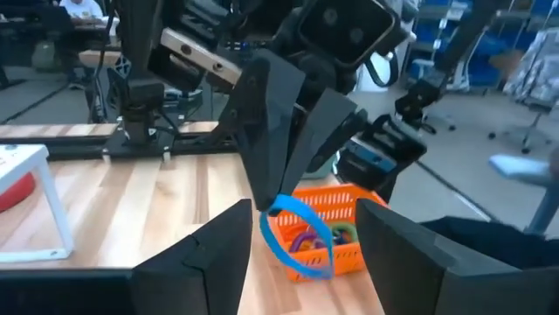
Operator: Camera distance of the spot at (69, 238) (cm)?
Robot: 33 centimetres
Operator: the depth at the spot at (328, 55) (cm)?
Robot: 18 centimetres
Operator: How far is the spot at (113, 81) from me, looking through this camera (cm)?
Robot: 48 centimetres
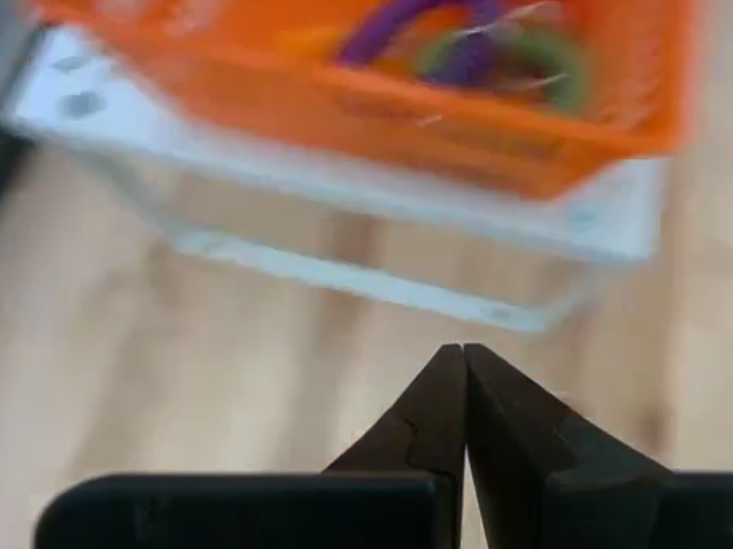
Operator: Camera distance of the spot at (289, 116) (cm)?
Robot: 15 centimetres
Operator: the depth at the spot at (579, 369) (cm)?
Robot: 28 centimetres
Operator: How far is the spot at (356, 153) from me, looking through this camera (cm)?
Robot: 17 centimetres
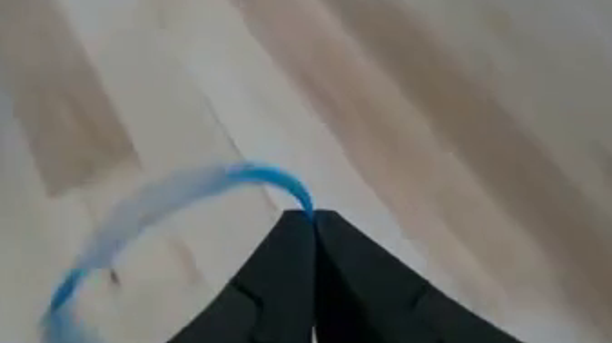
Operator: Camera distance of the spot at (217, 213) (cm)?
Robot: 27 centimetres
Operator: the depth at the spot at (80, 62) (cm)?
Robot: 31 centimetres
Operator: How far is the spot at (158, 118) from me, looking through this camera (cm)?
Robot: 30 centimetres
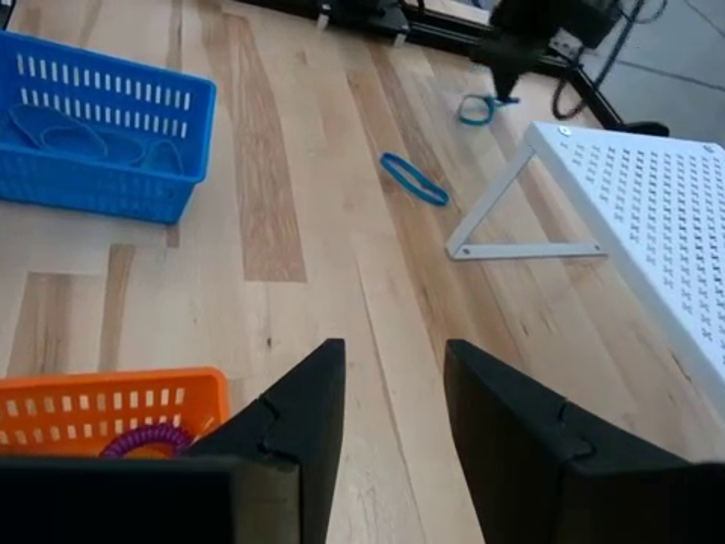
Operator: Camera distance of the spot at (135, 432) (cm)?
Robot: 24 centimetres
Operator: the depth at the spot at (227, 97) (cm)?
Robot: 46 centimetres
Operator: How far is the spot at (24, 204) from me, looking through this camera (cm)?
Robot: 32 centimetres
